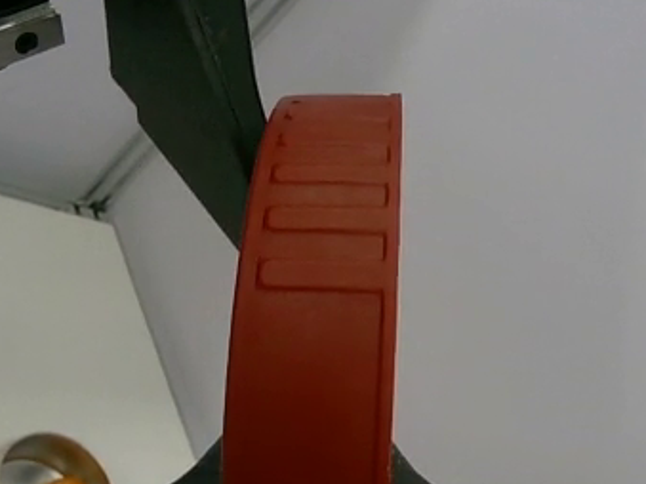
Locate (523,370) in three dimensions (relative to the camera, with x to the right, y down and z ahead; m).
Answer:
(0.172, 0.111, 0.636)

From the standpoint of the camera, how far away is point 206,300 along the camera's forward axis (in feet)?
2.888

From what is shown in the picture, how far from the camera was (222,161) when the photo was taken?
16.1 cm

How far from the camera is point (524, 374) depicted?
2.081 ft

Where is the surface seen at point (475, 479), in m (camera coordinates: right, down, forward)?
(0.134, 0.209, 0.639)

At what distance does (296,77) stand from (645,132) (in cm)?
39.3

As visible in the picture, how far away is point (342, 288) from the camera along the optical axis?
93mm

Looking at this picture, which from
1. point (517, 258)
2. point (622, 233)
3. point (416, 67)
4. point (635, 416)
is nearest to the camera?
point (635, 416)

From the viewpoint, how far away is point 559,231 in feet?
2.118

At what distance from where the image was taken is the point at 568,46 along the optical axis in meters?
0.676

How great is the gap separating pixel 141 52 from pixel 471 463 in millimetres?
558

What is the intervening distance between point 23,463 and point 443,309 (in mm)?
402

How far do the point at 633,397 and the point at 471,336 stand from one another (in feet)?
0.491

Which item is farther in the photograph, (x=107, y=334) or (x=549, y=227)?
(x=107, y=334)

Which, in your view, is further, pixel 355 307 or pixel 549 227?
pixel 549 227

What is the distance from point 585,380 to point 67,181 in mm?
710

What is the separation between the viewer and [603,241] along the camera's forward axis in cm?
62.0

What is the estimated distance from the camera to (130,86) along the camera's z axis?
185mm

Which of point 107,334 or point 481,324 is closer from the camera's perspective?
point 481,324

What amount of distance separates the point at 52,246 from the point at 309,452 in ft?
2.816

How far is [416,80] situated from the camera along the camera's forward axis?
76.7 centimetres

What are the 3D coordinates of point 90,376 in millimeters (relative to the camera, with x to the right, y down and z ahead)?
(-249, 144, 789)

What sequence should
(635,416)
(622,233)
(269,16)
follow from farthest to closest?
(269,16) > (622,233) > (635,416)
